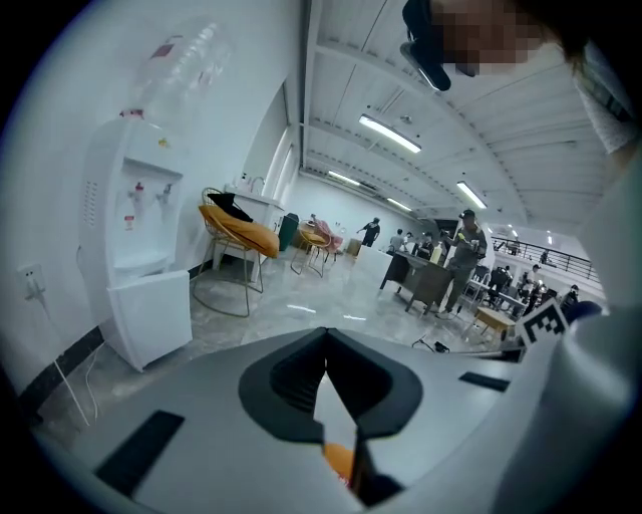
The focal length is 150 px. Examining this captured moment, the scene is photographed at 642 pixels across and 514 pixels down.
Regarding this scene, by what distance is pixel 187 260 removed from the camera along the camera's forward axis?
897mm

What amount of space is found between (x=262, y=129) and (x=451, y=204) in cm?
514.5

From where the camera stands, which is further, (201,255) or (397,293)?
(397,293)

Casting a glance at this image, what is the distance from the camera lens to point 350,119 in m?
2.330

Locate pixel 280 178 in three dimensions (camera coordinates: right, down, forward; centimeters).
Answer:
(-106.2, -193.8, 343.2)

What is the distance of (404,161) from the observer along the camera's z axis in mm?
3036

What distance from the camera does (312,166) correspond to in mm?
4462

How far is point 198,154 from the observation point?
0.664 m

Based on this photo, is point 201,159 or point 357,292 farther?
point 357,292

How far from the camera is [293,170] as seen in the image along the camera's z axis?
4.187 meters

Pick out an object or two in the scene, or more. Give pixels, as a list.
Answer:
- water dispenser (136, 242)

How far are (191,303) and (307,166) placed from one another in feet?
16.259

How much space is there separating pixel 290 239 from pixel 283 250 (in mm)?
293

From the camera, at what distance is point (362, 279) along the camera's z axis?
283.0 cm

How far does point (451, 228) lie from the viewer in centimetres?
445.3

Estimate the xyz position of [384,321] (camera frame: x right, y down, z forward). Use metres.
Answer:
(0.643, 0.687, 1.450)

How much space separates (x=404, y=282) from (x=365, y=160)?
11.061 ft

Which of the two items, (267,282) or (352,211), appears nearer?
(267,282)
